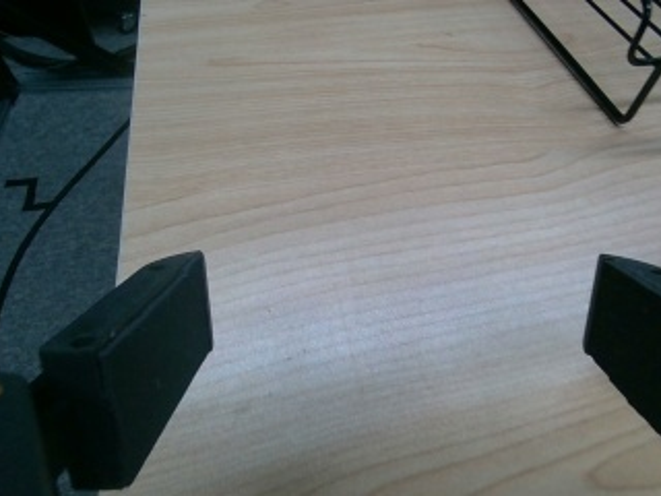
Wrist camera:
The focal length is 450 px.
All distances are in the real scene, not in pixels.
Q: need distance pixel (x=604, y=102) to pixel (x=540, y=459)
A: 184 millimetres
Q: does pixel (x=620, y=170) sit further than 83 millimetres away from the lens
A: yes
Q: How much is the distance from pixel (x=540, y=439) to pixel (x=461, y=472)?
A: Straight line: 27 millimetres.
